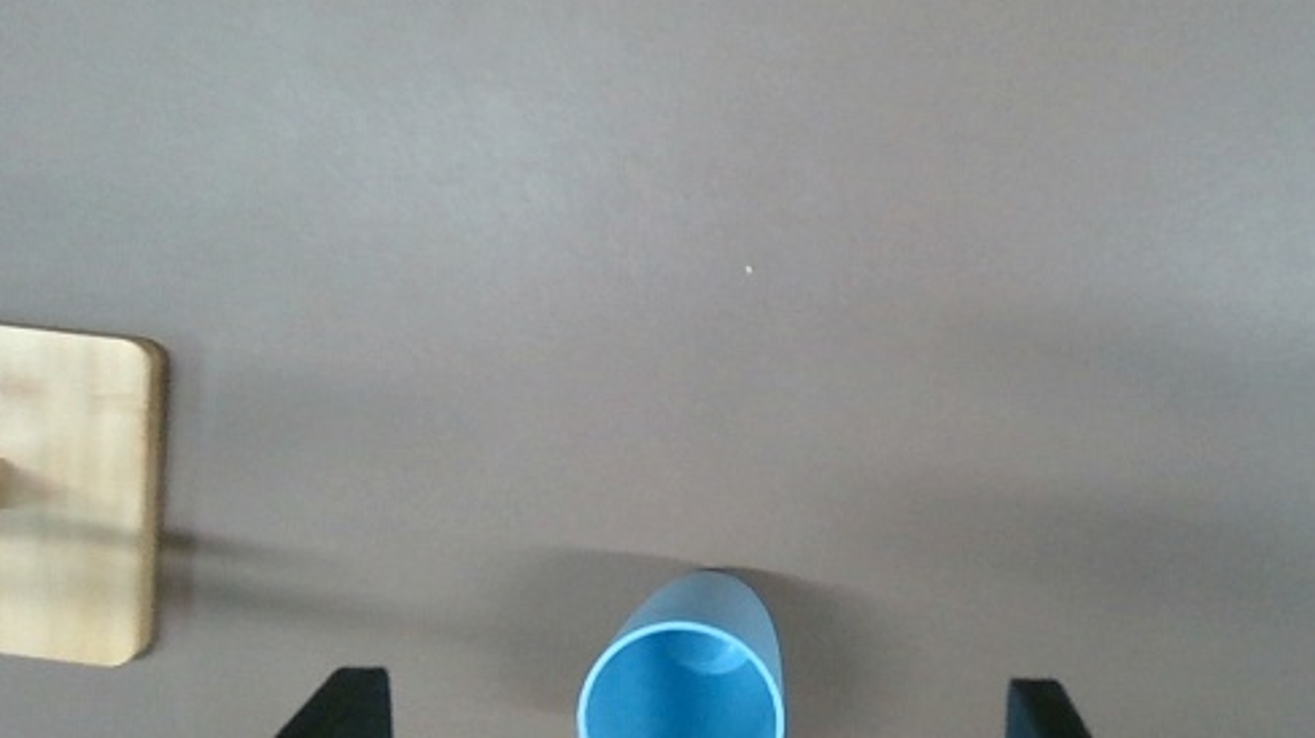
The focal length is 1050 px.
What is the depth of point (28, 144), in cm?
48.6
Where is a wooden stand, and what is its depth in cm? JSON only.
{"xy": [30, 429], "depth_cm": 49.0}
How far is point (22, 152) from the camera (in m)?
0.49
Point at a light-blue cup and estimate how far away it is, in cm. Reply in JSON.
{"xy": [683, 704], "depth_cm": 47.1}
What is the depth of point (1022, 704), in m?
0.14
